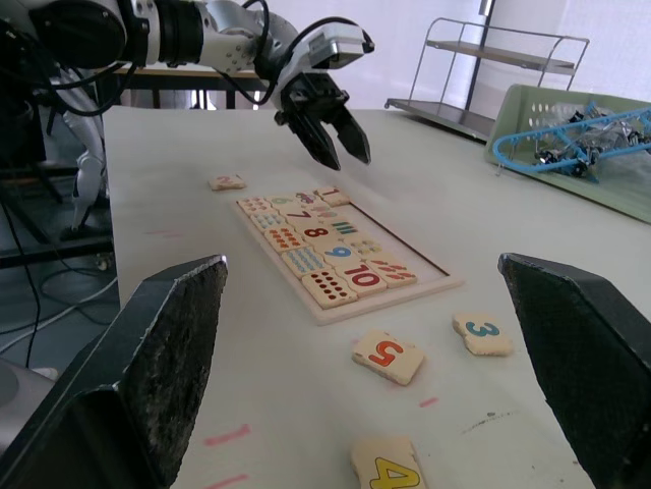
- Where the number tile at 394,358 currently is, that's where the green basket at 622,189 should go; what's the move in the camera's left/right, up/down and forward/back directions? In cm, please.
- 36.0 centimeters to the left, 13.7 centimeters down, 30.0 centimeters back
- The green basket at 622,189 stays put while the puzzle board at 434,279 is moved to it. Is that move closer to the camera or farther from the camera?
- Farther
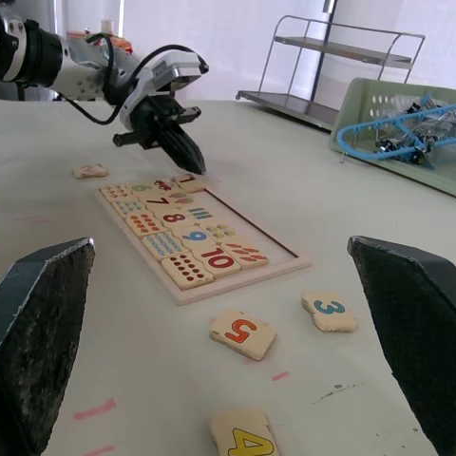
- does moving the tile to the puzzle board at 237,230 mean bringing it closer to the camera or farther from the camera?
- Farther
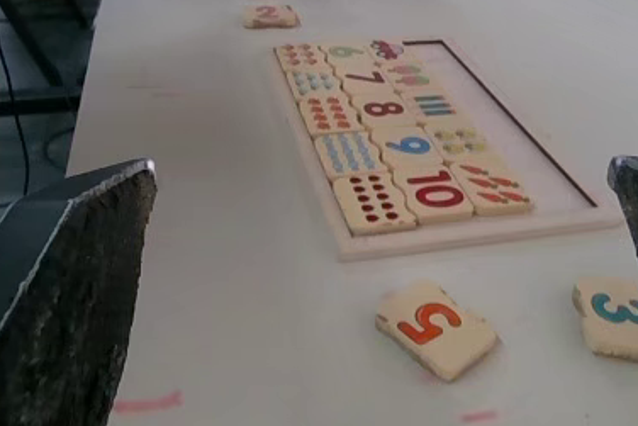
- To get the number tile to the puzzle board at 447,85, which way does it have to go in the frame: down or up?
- Up
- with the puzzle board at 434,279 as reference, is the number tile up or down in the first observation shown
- Down
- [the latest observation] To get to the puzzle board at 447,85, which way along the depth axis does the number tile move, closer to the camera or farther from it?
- Farther
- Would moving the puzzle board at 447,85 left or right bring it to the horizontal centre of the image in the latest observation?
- Left
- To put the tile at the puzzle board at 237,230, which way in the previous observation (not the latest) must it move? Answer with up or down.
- Up
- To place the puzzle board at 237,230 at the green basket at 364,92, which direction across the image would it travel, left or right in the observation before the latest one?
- Right
